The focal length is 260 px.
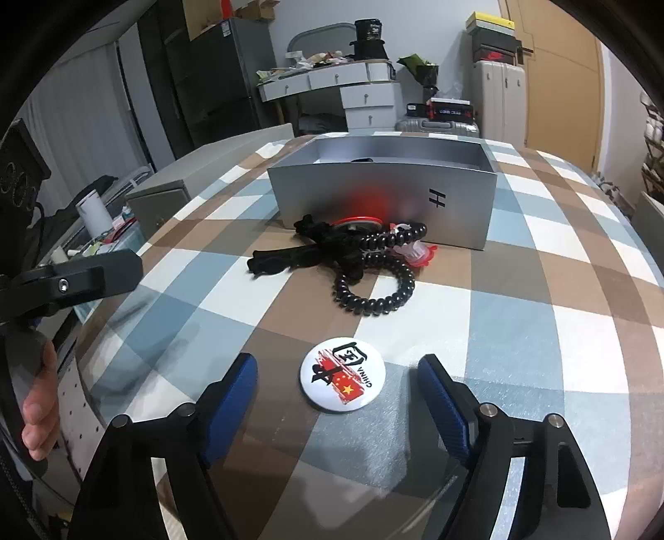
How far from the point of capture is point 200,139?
185.3 cm

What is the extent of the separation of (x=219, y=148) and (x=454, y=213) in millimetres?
587

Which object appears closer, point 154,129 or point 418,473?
point 418,473

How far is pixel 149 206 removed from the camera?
481mm

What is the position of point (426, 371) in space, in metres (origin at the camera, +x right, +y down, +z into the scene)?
(0.038, 0.036, 0.103)

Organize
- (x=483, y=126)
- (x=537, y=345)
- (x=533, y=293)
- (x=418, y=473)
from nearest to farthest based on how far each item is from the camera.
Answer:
(x=418, y=473) < (x=537, y=345) < (x=533, y=293) < (x=483, y=126)

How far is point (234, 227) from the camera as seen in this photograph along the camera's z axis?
0.267 m

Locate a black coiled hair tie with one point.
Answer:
[373,286]

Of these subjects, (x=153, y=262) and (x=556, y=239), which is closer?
(x=556, y=239)

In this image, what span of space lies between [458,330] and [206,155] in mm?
624

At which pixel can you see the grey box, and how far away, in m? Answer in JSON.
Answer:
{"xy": [382, 199], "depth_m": 0.181}

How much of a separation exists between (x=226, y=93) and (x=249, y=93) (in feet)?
0.755

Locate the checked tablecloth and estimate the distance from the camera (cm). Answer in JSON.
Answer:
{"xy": [539, 332], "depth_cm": 11.8}

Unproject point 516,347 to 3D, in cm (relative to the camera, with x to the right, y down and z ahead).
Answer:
(10.0, 3.3, 11.6)

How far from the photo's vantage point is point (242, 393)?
0.309ft

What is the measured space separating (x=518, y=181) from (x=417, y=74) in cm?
162.6

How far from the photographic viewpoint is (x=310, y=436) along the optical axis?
0.105 meters

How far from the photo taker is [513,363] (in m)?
0.110

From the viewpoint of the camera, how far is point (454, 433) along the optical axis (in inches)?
2.72

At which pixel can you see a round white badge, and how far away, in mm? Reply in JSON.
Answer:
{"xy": [343, 375], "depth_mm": 119}

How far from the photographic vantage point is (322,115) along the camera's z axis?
1.691 metres
